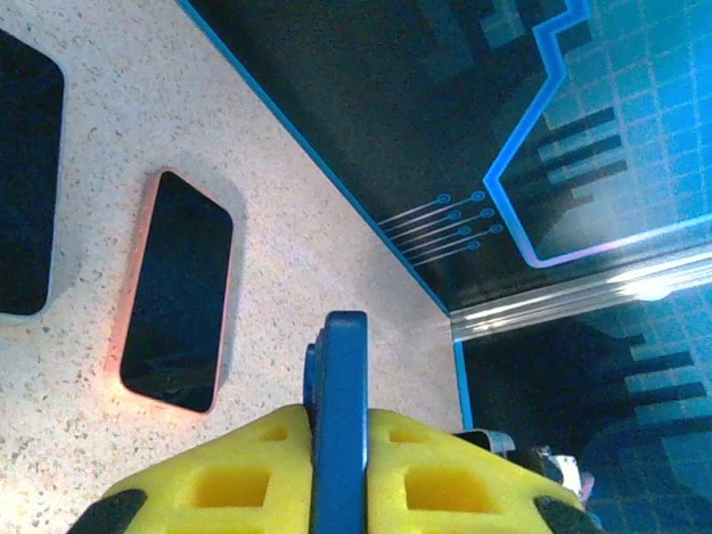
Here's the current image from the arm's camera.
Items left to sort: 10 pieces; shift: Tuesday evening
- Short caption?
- Gripper above a speckled tabletop
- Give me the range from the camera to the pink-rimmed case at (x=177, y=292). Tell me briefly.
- Close to 30.6 centimeters.
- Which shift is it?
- Tuesday evening
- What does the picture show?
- Yellow gripper fingers around an upright blue object, with two dark-screened, phone-like items on a speckled surface beside a dark blue patterned panel.
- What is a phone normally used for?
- It is used for calling, messaging and running apps.
